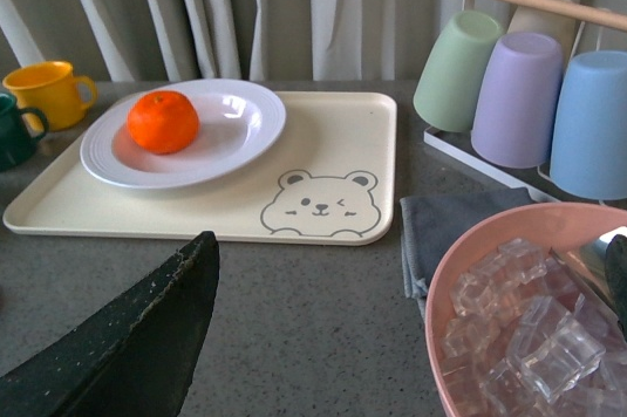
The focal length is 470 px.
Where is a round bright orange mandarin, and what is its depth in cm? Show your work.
Position in the image: (161, 120)
Endpoints: (131, 137), (192, 107)
Apparent span = sqrt((192 - 131)**2 + (137 - 107)**2) = 68 px
Actual span ~ 7.2 cm
Distance from the camera = focal length * actual span / apparent span = 470 * 7.2 / 68 = 49.8 cm
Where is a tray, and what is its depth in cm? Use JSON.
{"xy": [320, 189], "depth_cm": 48.1}
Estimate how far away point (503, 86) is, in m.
0.390
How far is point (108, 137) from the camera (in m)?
0.517
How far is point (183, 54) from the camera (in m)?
0.682
